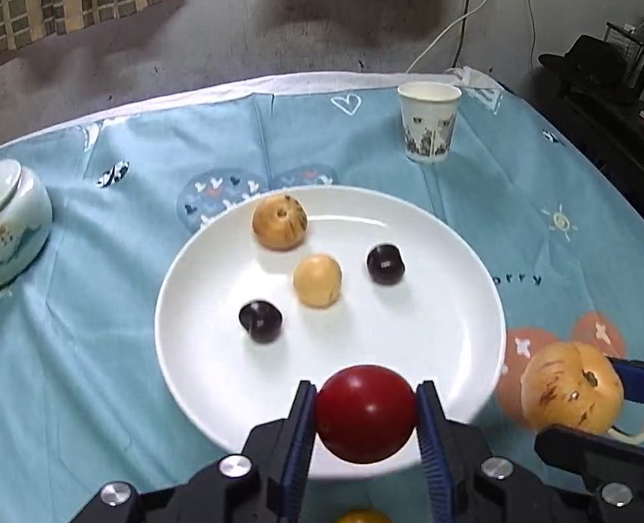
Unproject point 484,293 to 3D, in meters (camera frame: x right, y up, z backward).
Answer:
(0.125, -0.024, -0.294)

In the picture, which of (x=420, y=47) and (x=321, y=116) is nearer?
(x=321, y=116)

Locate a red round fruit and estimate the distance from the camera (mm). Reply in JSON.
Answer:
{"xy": [364, 413], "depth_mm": 102}

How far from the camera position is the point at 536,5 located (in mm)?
939

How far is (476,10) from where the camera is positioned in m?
0.934

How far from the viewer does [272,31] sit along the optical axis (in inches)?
35.86

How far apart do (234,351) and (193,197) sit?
0.614 feet

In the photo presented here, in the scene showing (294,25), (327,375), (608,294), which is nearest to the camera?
(327,375)

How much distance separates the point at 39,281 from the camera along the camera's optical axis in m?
0.319

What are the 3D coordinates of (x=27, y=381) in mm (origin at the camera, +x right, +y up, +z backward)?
(-244, -91, -254)

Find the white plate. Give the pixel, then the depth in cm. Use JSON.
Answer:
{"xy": [430, 331], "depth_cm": 29.6}

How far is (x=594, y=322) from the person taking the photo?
0.303 m

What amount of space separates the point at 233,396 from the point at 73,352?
0.143 meters

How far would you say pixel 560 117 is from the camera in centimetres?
107.8

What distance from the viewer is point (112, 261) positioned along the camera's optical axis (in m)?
0.338

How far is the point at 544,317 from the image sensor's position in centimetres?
30.7

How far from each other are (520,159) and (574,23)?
1037 mm

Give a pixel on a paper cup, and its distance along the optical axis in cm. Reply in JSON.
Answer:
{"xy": [428, 121], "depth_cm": 40.8}

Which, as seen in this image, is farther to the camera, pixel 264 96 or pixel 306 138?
pixel 264 96

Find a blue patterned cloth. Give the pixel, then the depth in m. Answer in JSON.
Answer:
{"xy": [35, 370], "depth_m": 0.261}

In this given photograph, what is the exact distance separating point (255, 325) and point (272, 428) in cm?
18.3
